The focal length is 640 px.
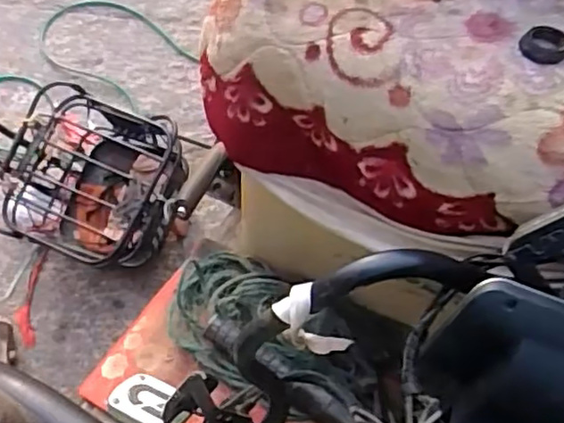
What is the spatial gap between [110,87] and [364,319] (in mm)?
1032

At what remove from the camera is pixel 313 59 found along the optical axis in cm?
57.2

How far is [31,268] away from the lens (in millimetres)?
1268

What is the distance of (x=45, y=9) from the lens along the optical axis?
5.762 feet

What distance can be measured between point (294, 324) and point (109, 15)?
1465 millimetres

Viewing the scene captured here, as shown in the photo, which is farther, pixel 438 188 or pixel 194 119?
pixel 194 119

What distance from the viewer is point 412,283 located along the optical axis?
759 millimetres

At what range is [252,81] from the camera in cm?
60.9

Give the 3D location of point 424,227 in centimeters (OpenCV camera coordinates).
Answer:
(12.9, 1.5, 60.6)

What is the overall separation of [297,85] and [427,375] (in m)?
0.272

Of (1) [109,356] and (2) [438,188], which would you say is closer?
(2) [438,188]

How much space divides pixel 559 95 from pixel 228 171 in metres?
0.571

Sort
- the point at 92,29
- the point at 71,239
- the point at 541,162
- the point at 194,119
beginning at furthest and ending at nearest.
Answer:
the point at 92,29
the point at 194,119
the point at 71,239
the point at 541,162

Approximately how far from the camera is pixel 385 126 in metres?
0.563

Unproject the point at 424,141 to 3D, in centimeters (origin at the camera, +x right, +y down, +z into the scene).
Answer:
(11.7, -5.7, 55.4)

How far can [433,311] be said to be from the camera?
0.547 metres

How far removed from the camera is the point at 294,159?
0.647m

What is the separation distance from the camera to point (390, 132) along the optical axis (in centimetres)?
56.4

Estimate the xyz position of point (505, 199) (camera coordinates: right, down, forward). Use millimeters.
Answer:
(177, -9, 538)

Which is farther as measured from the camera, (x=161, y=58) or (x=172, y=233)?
(x=161, y=58)

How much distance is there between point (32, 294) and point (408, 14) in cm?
95.2

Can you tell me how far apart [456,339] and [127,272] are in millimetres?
886

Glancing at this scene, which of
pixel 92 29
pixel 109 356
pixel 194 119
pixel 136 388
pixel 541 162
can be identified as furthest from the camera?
pixel 92 29
